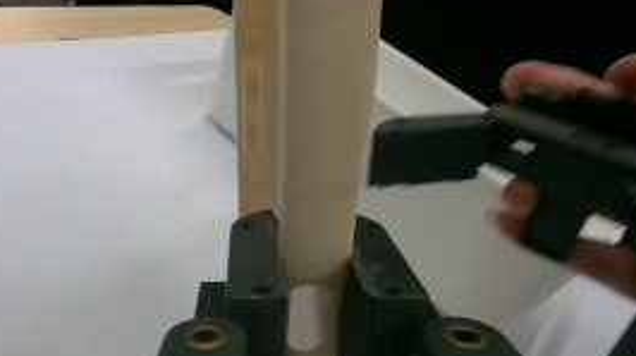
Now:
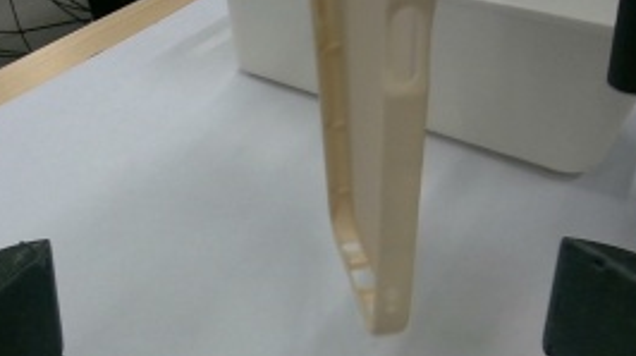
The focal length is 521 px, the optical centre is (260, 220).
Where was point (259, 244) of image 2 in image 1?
[166, 301]
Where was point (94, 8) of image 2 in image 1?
out of view
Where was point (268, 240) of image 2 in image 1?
[178, 299]
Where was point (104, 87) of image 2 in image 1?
[64, 74]
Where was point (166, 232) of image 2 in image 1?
[73, 252]
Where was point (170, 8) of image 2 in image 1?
[161, 27]
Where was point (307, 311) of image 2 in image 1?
out of view
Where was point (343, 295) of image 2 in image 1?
out of view
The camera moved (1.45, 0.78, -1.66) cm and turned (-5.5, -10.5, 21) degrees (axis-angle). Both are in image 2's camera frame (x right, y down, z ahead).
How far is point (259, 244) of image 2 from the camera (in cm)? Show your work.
In image 1: (166, 301)
Lens distortion: small
Corrected for the turn = (166, 301) rotated by (5.5, 10.5, -21) degrees = (286, 261)
Disparity in x = 286 - 259 = 27 px
Pixels from centre = 286 - 260 = 26 px
Depth = (focal length * move right - pixels from centre * move ahead) / disparity = (521 * 1.45 - 26 * (-1.66)) / 27 = (755.45 - (-43.16)) / 27 = 798.61 / 27 = 29.6 cm
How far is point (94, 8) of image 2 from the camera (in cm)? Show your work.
In image 1: out of view, so can't triangulate
Depth ≈ 152.3 cm
